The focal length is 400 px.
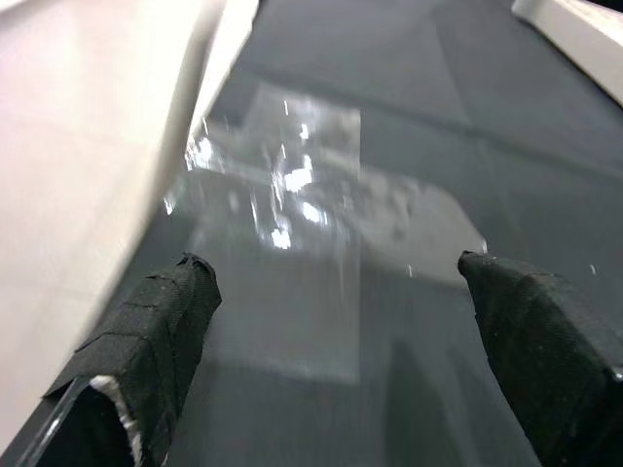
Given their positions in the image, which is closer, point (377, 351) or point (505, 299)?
point (505, 299)

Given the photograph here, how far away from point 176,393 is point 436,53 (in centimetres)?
30.0

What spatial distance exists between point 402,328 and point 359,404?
0.091 ft

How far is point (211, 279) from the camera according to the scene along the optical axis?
0.10 meters

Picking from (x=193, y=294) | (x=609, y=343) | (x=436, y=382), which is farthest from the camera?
(x=436, y=382)

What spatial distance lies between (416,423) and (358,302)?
0.123 feet

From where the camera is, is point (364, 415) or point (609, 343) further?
point (364, 415)

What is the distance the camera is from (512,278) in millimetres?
81

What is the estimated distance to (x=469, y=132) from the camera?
22.3 cm

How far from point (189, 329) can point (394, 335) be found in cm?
6.3

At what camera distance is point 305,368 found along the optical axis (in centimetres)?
10.4

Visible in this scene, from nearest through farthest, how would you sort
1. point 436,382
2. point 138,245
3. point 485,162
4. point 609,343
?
point 609,343
point 436,382
point 138,245
point 485,162

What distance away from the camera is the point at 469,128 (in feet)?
0.74

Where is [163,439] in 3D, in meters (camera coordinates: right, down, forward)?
(-0.027, 0.036, 0.069)

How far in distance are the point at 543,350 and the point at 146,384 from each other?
0.07m

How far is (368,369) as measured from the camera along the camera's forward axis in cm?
10.9

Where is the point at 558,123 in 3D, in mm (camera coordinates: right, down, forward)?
(169, -79, 274)

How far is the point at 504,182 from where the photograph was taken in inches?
7.78

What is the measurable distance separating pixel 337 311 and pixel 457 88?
0.21m

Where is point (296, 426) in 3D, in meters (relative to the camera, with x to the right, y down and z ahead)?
(-0.004, 0.045, 0.093)

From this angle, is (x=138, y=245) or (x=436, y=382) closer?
(x=436, y=382)

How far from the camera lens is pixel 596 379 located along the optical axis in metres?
0.06

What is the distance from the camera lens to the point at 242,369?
95 millimetres
